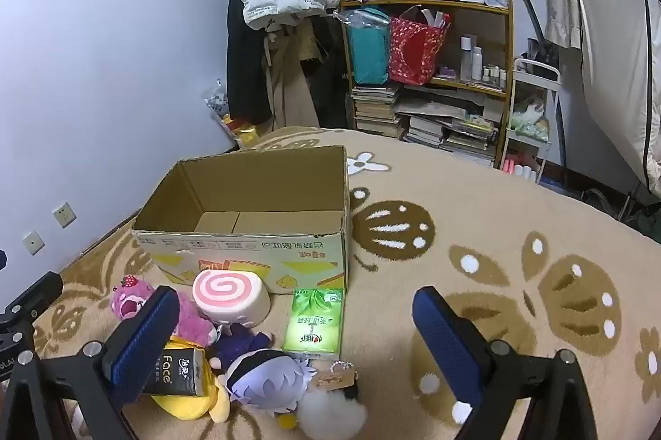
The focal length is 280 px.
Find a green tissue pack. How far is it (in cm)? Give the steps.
Position in the image: (315, 322)
Edges: (289, 317), (342, 322)
Size in pixels = sqrt((342 - 289)**2 + (322 - 317)**2) = 53 px
Real size ~ 5.2 cm
Distance = focal length * real size / size in pixels = 280 * 5.2 / 53 = 27.5 cm
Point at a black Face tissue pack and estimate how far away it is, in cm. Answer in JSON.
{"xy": [179, 370], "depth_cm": 20.5}
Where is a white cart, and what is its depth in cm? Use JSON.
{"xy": [528, 111], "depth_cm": 74.2}
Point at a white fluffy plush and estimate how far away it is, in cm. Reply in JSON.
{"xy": [333, 411], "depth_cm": 17.9}
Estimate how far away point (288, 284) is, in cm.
30.4
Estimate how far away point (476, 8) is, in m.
0.644
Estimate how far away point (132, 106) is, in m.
1.009
